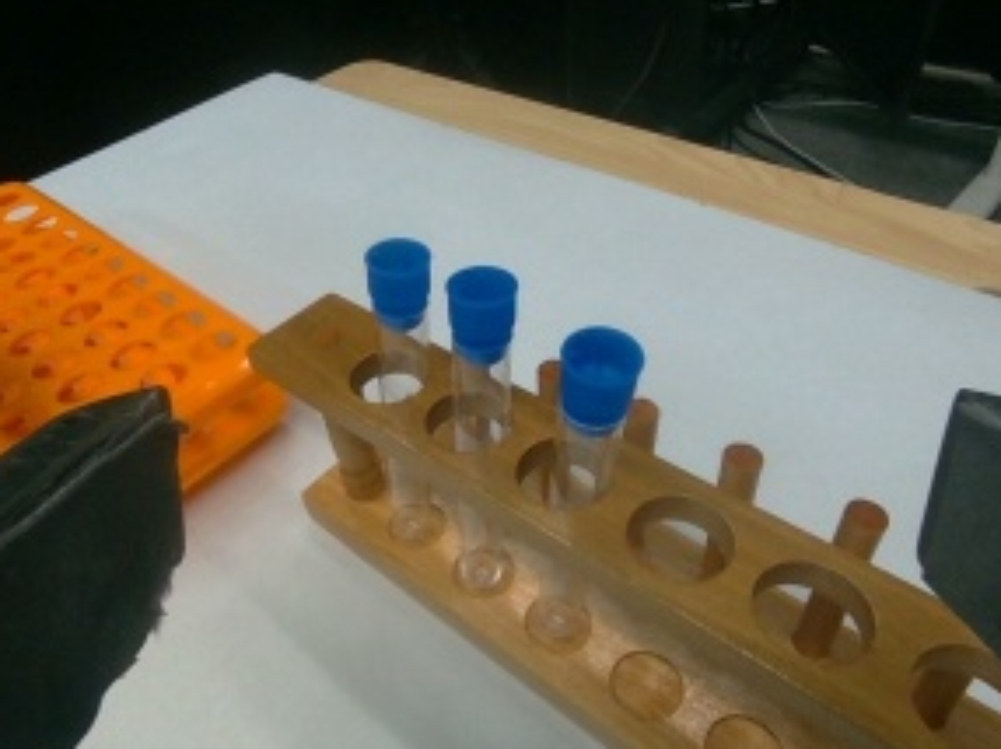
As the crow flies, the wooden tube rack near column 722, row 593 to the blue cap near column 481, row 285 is 3 inches.
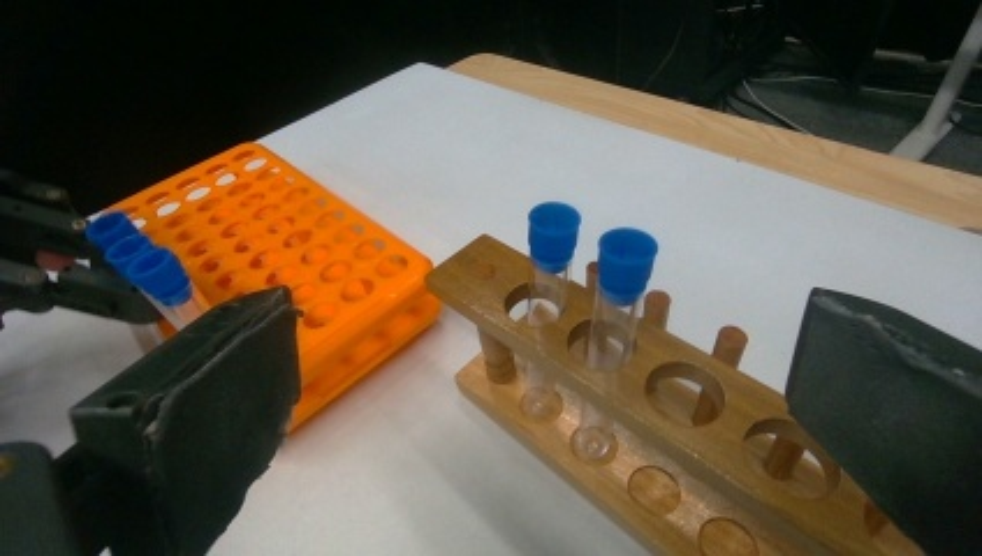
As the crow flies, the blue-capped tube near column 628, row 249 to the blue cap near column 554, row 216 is 1 inch.
